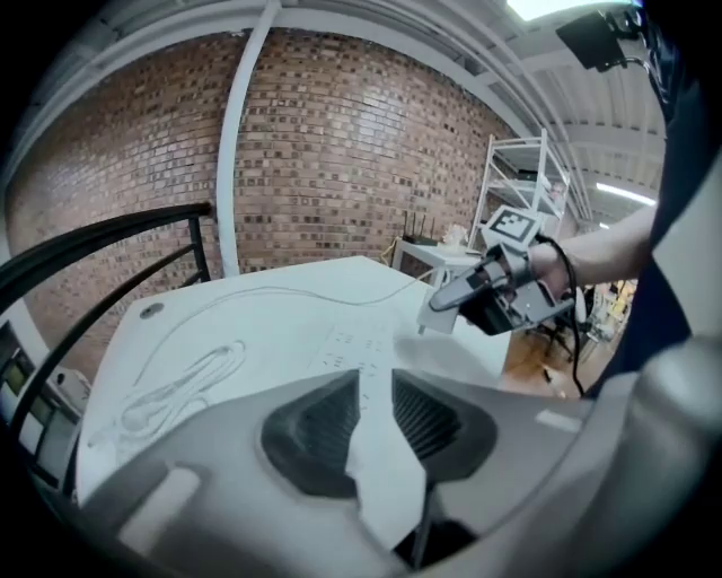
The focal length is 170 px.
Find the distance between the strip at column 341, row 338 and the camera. 27.4 cm.
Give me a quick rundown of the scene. A gripper is over a white table in an indoor workspace with brick walls and a white ceiling. A white cable lies on the table, and a person on the right is reaching in with a device on their hand. There's a white shelf rack in the background and a black railing on the left.
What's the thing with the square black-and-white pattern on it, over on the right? It's a fiducial marker tag mounted on a device on someone's hand.
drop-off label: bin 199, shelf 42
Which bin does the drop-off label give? The label gives bin 199.
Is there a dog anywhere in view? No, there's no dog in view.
